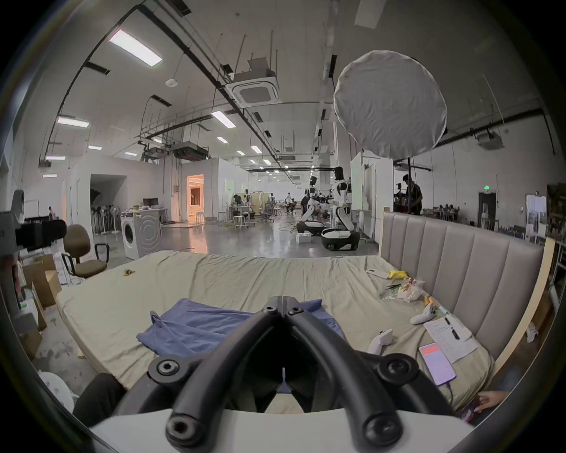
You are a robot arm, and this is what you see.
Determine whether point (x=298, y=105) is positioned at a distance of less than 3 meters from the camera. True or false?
false
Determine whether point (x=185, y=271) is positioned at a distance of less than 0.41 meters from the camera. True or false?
false
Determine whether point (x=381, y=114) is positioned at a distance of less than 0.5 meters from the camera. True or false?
false
